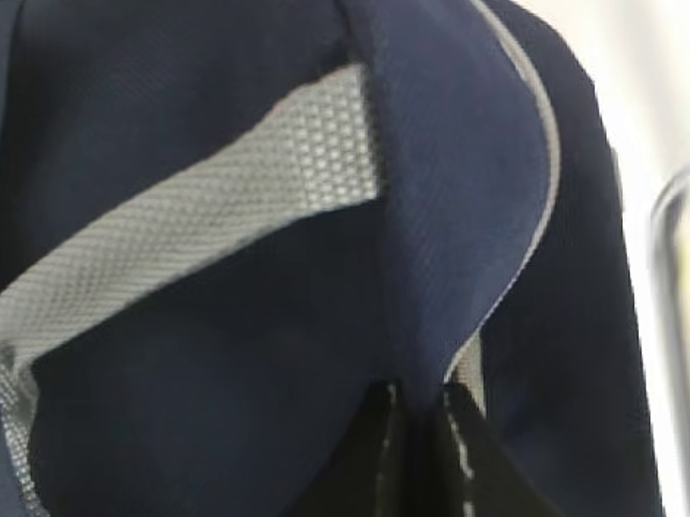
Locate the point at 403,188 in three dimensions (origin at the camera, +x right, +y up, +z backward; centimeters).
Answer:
(0.8, 1.0, -9.9)

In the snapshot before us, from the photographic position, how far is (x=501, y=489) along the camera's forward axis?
8.4cm

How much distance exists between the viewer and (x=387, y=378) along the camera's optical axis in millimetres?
117

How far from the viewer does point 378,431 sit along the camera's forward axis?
9.8 centimetres

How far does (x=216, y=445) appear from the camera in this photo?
0.430 feet

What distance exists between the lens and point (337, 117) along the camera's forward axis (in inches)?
3.86

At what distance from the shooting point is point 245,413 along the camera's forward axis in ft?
0.43

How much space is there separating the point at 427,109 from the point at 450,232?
18mm

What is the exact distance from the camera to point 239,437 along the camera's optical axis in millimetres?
130

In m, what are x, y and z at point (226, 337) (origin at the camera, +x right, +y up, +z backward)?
(-0.021, -0.014, -0.129)

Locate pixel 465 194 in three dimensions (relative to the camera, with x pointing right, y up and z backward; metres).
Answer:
(0.017, 0.009, -0.104)

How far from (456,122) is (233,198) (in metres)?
0.03

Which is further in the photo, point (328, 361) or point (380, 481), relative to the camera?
point (328, 361)

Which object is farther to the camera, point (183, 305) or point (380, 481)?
point (183, 305)

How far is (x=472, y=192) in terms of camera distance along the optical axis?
0.10 meters

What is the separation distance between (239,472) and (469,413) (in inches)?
1.91

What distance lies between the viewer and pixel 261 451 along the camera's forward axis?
0.13 meters

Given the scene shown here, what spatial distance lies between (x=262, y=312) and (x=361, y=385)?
2.2cm
